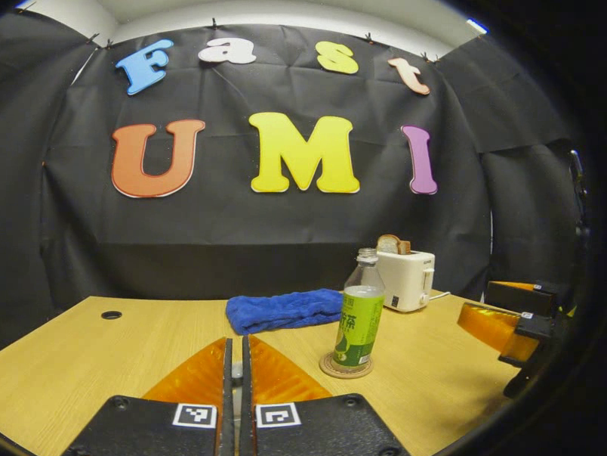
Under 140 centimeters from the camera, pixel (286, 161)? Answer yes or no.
yes
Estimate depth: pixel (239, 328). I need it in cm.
Its depth is about 42.0 centimeters.
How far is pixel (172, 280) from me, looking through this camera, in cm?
58.2 centimeters, roughly.
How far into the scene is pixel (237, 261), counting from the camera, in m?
Somewhere near 0.640 meters.
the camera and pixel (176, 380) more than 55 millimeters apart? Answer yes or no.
yes
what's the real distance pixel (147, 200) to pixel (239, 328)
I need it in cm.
I get 48.1 centimeters.
